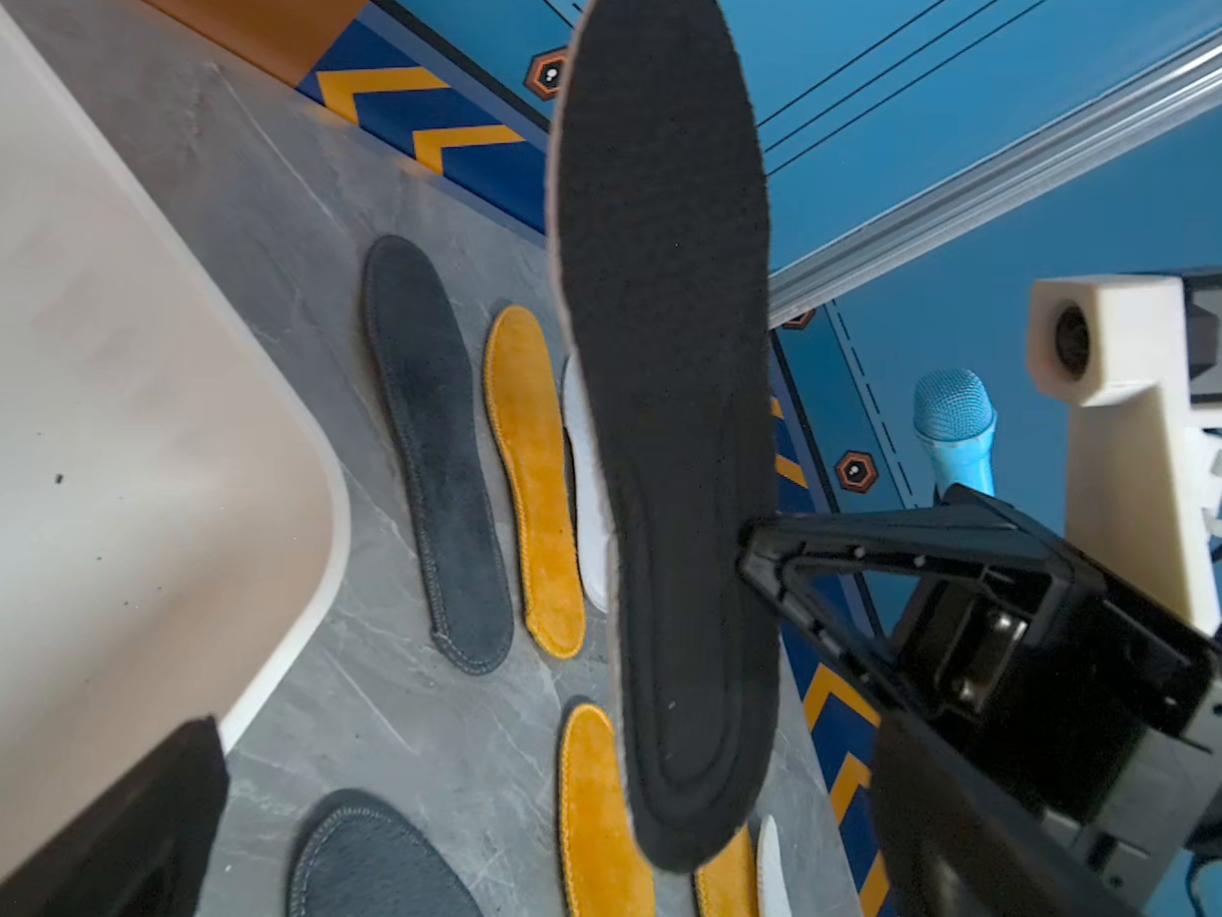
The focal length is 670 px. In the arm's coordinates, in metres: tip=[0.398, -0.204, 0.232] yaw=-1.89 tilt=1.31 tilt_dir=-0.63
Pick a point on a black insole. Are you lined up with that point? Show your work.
Black insole: at (657, 185)
Spot straight below the gripper: (16, 871)
Offset right in the picture ≈ 0.015 m
Offset up in the picture ≈ 0.125 m
Picture right, in the arm's axes = (cos(yaw), sin(yaw)) = (cos(-1.89), sin(-1.89)) = (-0.314, -0.949)
Picture up, in the arm's axes = (-sin(yaw), cos(yaw)) = (0.949, -0.314)
Move = offset right · picture right + offset up · picture up = 0.015 · (-0.314, -0.949) + 0.125 · (0.949, -0.314) = (0.114, -0.053) m
Goal = tip + move = (0.398, -0.204) + (0.114, -0.053) = (0.512, -0.257) m
Distance to move = √(0.114² + (-0.053)²) = 0.126 m
Lined up (within 0.02 m)? 0.126 ≥ 0.02, so no
